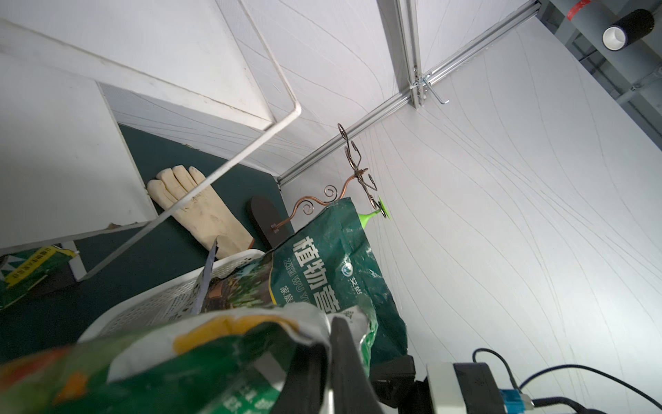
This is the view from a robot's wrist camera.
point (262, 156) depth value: 779 millimetres
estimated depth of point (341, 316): 103 millimetres
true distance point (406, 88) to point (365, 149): 218 millimetres
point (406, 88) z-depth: 753 millimetres
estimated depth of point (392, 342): 317 millimetres
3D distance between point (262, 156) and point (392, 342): 640 millimetres
